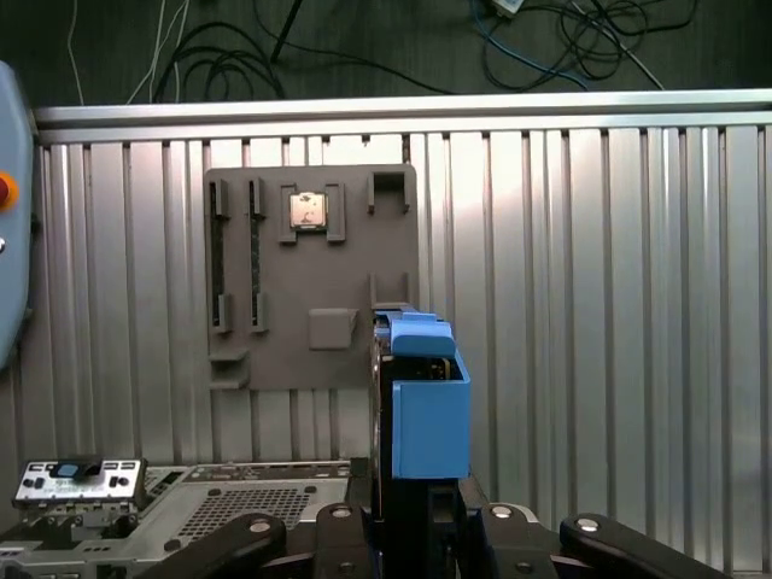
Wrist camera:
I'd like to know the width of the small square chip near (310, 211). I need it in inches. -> 1.4
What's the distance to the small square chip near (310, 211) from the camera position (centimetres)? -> 45.6
